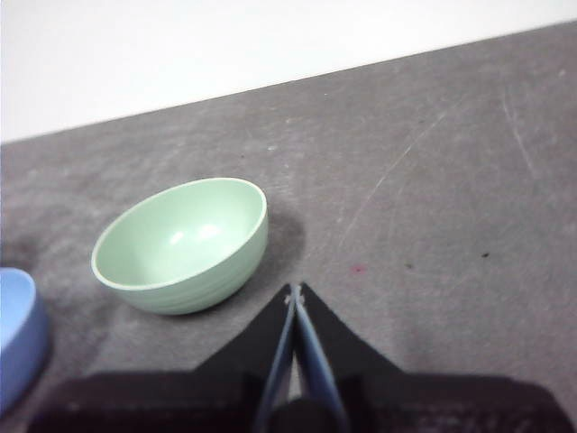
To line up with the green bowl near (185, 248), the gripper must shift left.
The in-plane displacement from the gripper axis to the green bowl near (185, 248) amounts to 9.9 cm left and 8.9 cm down.
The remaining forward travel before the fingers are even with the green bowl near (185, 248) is 21.7 cm.
